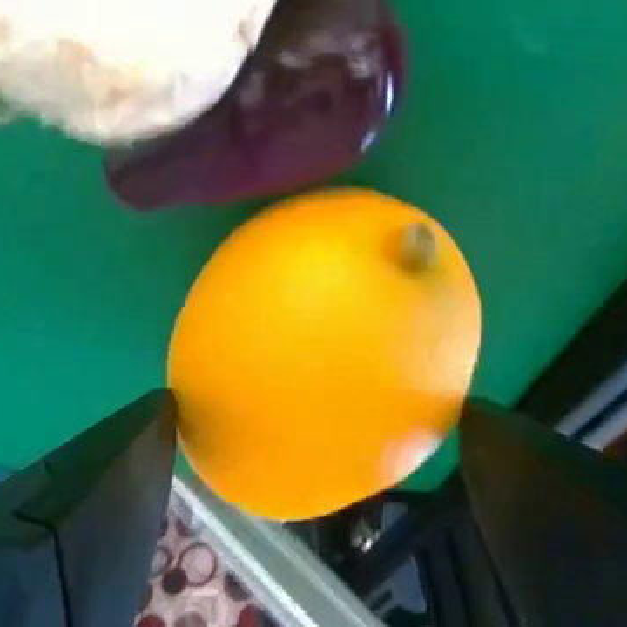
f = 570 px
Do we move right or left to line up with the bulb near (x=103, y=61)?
Left.
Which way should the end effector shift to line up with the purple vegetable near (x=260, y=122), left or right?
Left.
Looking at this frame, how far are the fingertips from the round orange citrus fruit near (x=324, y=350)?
2.1 cm.
